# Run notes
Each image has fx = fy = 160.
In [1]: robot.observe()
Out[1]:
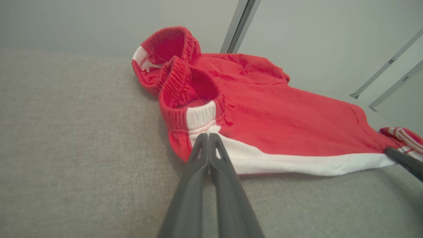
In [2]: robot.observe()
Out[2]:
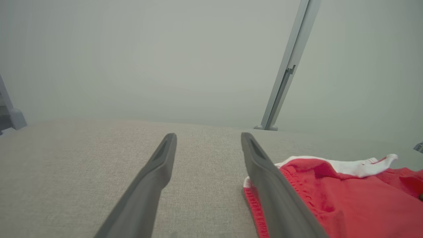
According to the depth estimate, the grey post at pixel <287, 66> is 24.4 inches from the camera.
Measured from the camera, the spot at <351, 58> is 24.2 inches away.
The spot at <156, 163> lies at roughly 3.0 inches from the camera.
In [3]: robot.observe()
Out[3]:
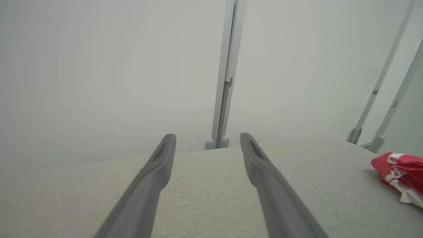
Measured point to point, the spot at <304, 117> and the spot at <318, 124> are 5.3 inches apart.
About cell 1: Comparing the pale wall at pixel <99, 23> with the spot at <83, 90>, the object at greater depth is the pale wall at pixel <99, 23>.
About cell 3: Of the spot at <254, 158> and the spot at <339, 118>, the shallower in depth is the spot at <254, 158>.
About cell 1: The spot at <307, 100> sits 9.8 inches from the camera.
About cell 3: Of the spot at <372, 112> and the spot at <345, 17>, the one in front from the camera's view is the spot at <345, 17>.
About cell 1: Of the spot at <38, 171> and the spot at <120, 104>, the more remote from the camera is the spot at <120, 104>.
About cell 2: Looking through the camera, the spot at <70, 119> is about 13.1 inches away.
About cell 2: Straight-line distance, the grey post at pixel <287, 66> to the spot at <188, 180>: 23.6 inches.
